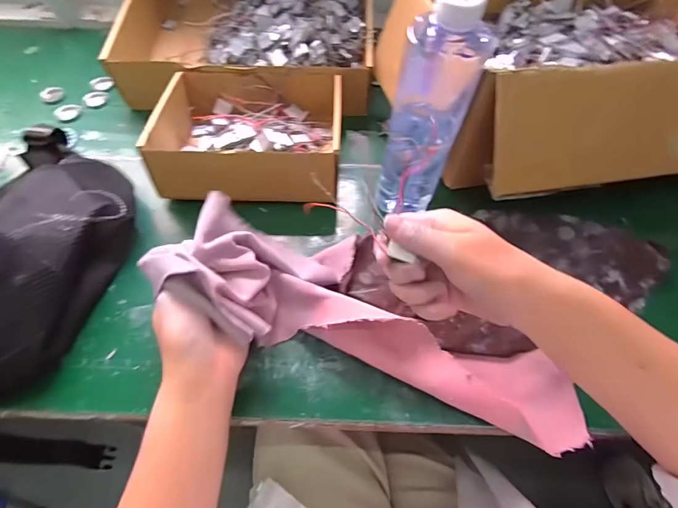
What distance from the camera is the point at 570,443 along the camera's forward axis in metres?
0.315

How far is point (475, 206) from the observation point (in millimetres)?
451

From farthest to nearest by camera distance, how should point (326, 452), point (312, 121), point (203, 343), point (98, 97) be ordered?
1. point (98, 97)
2. point (312, 121)
3. point (326, 452)
4. point (203, 343)

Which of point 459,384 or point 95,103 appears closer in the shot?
point 459,384

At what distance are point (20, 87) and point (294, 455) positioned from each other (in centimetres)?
68.4

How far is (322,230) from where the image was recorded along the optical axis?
0.443 metres

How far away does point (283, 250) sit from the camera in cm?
36.8

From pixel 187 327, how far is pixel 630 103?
1.612 feet

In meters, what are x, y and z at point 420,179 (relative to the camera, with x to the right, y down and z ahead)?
(0.082, -0.075, 0.381)

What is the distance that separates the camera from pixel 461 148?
0.421m

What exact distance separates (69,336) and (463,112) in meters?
0.415

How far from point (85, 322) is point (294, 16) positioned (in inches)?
19.48

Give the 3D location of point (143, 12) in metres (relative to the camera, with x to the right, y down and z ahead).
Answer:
(-0.295, -0.364, 0.572)

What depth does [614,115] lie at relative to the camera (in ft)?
1.349

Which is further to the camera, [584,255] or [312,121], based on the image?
[312,121]

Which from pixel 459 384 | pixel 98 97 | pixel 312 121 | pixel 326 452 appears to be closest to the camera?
pixel 459 384

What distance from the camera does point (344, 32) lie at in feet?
1.858

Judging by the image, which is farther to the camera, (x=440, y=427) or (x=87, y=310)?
(x=87, y=310)

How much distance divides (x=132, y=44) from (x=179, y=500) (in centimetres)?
57.8

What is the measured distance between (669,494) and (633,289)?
0.201 metres

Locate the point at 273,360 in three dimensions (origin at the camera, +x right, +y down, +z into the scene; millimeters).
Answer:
(-61, 99, 355)

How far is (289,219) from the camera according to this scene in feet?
1.450

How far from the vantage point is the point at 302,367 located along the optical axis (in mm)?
354
